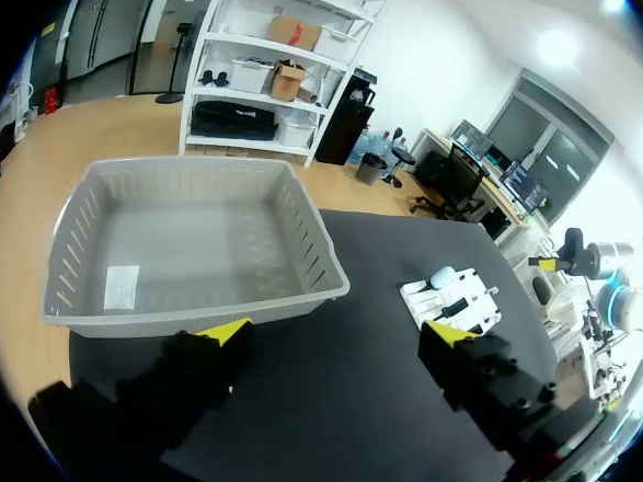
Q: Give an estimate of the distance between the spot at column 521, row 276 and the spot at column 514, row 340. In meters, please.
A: They're about 2.082 m apart.
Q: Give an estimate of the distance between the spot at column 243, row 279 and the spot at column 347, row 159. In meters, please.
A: They're about 2.324 m apart.
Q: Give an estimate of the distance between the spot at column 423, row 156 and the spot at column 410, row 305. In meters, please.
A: They're about 2.890 m apart.
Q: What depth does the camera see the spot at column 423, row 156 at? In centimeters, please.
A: Roughly 267.8 cm.
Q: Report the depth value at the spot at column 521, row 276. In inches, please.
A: It's about 67.5 in away.
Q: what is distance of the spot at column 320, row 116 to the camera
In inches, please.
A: The depth is 70.9 in.
